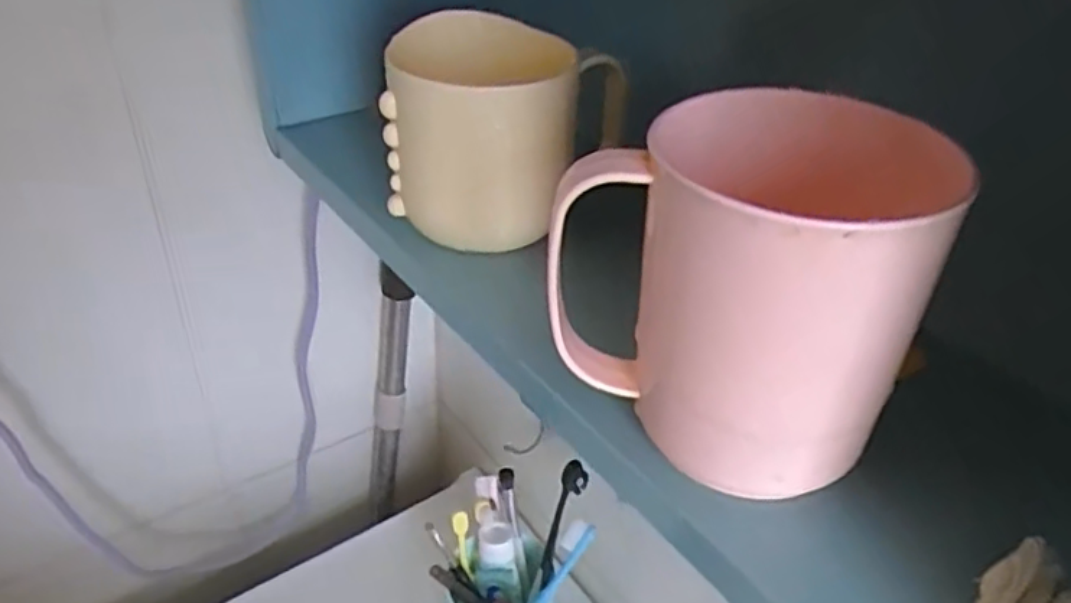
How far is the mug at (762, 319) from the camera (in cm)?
23.0
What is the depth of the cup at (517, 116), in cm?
33.4
